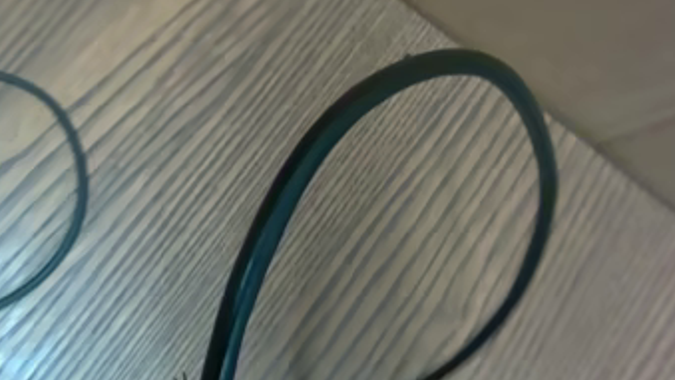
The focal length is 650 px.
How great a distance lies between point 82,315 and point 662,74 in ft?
0.886

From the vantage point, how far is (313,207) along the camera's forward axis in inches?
12.28

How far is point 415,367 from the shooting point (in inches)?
12.34

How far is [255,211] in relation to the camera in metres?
0.302

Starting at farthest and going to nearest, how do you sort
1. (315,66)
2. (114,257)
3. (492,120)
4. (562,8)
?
(492,120), (315,66), (562,8), (114,257)

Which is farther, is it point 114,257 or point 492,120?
point 492,120

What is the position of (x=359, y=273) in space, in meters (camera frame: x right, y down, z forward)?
(0.009, 0.040, 0.313)

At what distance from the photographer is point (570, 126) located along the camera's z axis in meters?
0.360

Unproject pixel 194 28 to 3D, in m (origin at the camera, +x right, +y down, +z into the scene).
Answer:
(-0.070, -0.079, 0.310)

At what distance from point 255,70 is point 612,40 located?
0.156m

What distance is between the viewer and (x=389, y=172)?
0.328 metres

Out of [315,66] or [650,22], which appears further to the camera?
[315,66]

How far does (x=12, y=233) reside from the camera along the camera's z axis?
10.50 inches

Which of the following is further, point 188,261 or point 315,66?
point 315,66

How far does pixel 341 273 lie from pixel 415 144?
76 millimetres

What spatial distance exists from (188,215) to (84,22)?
105 mm

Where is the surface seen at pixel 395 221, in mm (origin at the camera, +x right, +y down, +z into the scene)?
(26, 16, 324)

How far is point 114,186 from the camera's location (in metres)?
0.285

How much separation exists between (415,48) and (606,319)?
0.166 meters

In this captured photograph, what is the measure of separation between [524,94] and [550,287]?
9.8 centimetres

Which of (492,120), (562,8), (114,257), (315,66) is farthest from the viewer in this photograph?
(492,120)

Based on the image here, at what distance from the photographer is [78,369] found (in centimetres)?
26.6

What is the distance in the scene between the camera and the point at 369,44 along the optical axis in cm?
33.7
